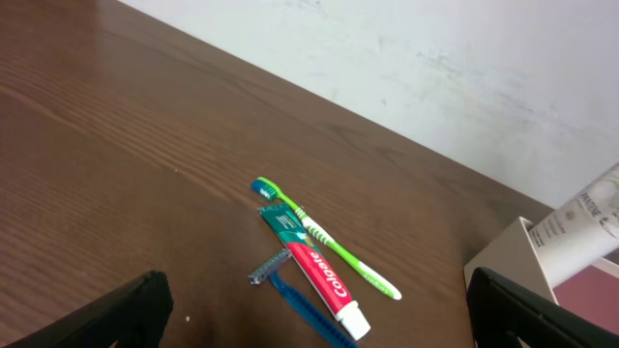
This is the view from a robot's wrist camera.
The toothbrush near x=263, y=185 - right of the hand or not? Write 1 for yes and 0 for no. 0
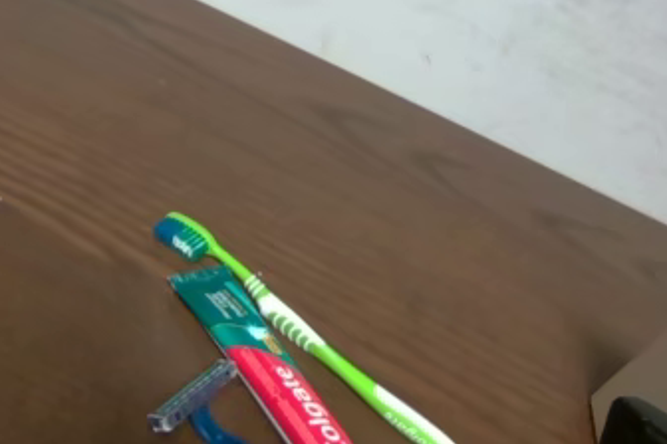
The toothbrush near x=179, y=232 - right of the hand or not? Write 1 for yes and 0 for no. 0
